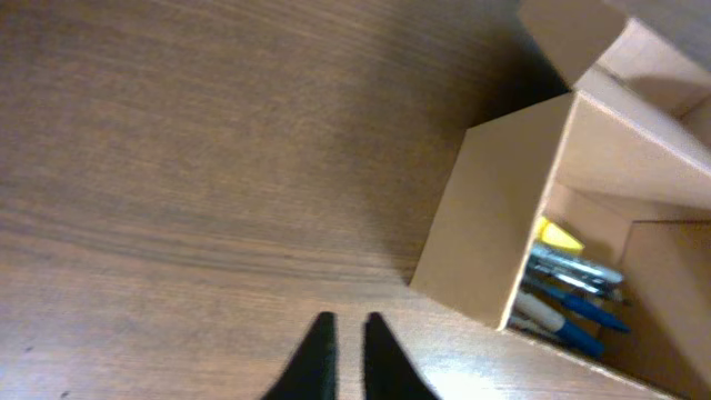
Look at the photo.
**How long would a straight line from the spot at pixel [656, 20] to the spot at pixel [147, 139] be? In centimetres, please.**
46.3 centimetres.

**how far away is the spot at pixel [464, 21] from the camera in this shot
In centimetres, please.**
29.1 centimetres.

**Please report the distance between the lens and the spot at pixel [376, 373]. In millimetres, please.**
64 millimetres.

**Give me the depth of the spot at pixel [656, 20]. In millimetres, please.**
349 millimetres.

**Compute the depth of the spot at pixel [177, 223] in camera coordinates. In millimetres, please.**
229 millimetres.

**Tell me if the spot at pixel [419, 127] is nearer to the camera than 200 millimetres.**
No.

